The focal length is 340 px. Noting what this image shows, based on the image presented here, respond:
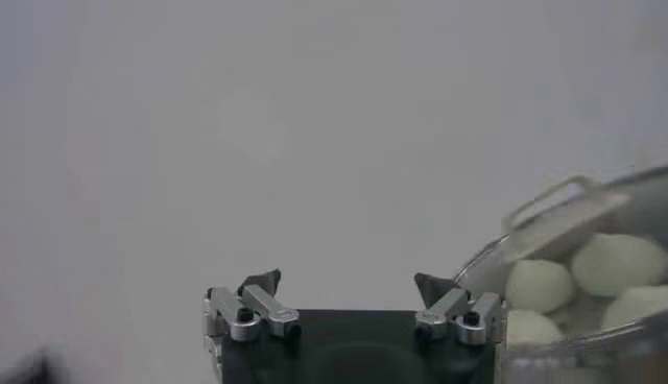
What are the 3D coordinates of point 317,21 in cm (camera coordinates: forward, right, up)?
(65.0, -3.4, 32.7)

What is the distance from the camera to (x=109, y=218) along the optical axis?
688 mm

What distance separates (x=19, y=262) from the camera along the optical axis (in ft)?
2.296

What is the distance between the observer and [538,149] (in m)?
0.644

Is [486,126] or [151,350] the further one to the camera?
[151,350]

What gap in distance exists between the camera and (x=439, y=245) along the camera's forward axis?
67.4 centimetres

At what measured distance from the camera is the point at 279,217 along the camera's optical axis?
0.673 meters

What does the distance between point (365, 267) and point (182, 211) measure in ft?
1.258

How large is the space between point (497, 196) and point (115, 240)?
2.506ft

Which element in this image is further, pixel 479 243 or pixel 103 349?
pixel 103 349

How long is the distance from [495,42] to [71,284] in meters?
0.970

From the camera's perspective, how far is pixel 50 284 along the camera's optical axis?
0.702 meters

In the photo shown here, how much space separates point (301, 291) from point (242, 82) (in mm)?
424

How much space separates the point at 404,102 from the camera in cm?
65.6

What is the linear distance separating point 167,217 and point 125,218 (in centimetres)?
8.6

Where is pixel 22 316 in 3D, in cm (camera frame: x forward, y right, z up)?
(70.7, -65.1, -25.5)

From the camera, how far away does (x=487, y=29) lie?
641mm

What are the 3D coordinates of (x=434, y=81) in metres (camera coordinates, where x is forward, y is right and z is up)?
(0.654, 0.189, 0.213)

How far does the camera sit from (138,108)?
680mm

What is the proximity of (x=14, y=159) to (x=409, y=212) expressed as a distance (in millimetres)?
797

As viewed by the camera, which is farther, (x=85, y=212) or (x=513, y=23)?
(x=85, y=212)
